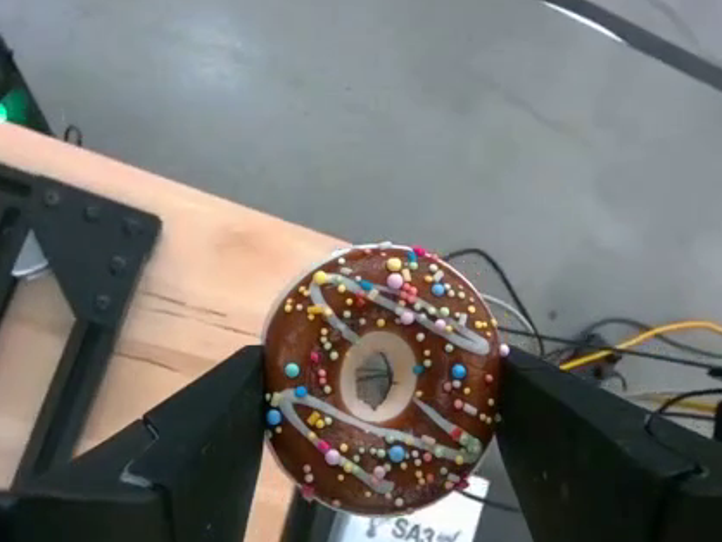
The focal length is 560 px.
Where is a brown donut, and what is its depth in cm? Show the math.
Position in the image: (382, 306)
Opposite edges: (386, 244), (386, 513)
Span in pixels = 513 - 244 = 269 px
True span ≈ 4.6 cm
Distance from the camera = focal length × true span / span in pixels = 560 × 4.6 / 269 = 9.6 cm
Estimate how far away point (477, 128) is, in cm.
137.7
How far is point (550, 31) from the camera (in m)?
1.477
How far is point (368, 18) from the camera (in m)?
1.340
